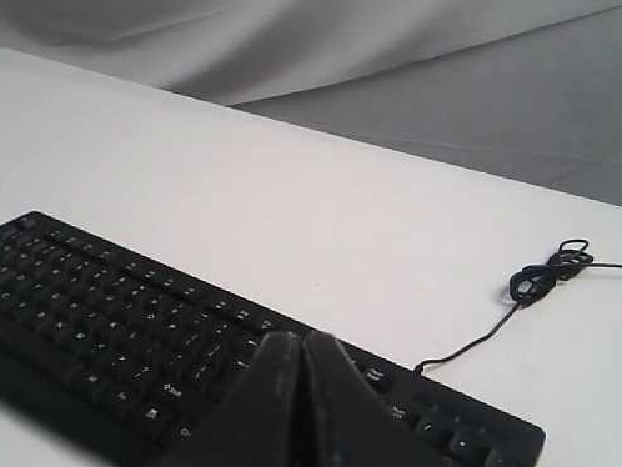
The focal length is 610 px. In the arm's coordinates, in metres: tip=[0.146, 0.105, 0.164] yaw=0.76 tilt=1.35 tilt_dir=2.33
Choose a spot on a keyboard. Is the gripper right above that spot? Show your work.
Keyboard: pixel (119, 325)
Where the gripper would land: below the image
Error right in the image ≈ -0.105 m
Error up in the image ≈ 0.219 m
Image right, in the arm's axes = (cos(yaw), sin(yaw)) = (cos(0.76), sin(0.76)) = (0.725, 0.689)
Image up, in the arm's axes = (-sin(yaw), cos(yaw)) = (-0.689, 0.725)
Move = error right * image right + error up * image up = -0.105 * (0.725, 0.689) + 0.219 * (-0.689, 0.725) = (-0.227, 0.086) m
Goal = tip + move = (0.146, 0.105) + (-0.227, 0.086) = (-0.081, 0.191) m
Length of the move = sqrt((-0.227)^2 + 0.086^2) = 0.243 m
Lined up (within 0.02 m)? 0.243 >= 0.02, so no
